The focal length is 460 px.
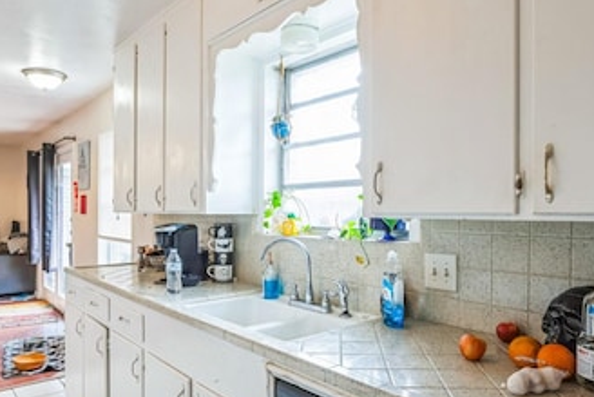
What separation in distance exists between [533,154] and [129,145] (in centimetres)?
249

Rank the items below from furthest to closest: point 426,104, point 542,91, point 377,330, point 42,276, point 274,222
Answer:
point 42,276
point 274,222
point 377,330
point 426,104
point 542,91

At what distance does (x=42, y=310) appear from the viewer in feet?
18.8

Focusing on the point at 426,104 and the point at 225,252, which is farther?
the point at 225,252

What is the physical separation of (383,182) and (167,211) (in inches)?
60.5

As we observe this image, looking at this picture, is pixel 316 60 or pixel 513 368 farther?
pixel 316 60

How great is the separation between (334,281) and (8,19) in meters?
2.34

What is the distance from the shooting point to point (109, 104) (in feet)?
14.0

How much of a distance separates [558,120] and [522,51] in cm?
18

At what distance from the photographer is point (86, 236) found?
4.85 metres

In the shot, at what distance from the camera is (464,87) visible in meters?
1.12

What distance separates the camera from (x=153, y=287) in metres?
2.26

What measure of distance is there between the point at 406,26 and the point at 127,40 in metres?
2.21

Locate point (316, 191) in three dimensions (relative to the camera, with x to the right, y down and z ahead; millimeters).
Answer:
(97, -36, 2221)

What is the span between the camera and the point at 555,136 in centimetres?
96

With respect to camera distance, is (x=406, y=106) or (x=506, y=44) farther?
(x=406, y=106)

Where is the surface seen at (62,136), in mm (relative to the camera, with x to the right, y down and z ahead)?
(-2747, -728, 5524)

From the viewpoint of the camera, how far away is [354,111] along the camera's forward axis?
204 cm

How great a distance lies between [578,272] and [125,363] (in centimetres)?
188

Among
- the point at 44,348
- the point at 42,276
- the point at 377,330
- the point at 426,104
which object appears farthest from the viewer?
the point at 42,276

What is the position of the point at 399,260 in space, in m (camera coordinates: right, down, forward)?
(0.36, 0.22, 1.62)

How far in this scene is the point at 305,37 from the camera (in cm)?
197

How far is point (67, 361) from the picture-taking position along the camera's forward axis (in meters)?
2.97
